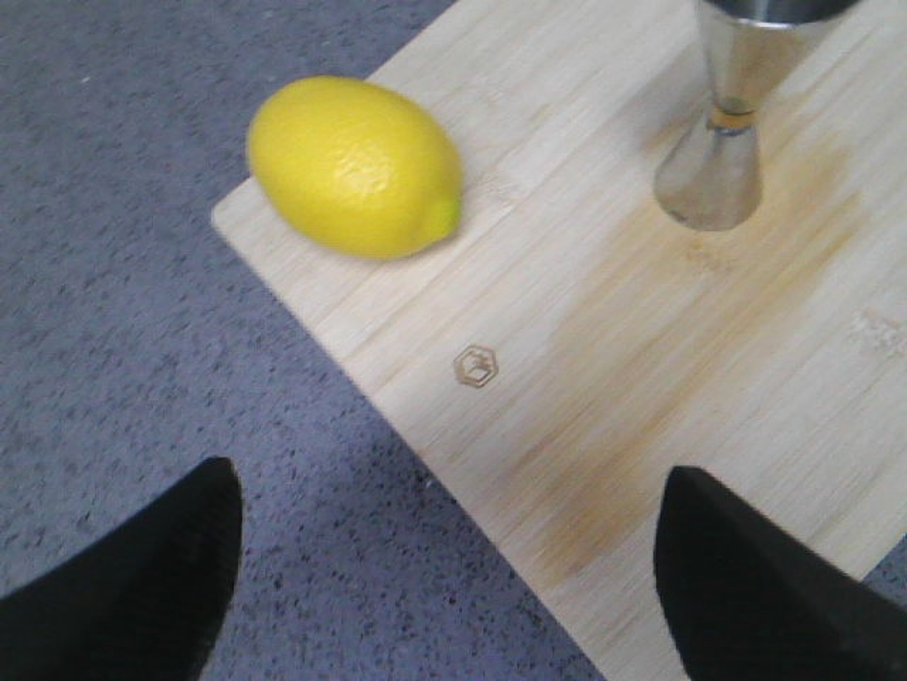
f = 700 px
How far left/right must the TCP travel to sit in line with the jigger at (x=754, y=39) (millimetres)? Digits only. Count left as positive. -76
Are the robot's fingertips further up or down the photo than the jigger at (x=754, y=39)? down
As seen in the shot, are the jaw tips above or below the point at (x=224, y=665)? above
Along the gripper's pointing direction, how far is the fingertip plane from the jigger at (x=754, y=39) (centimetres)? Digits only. 9.0
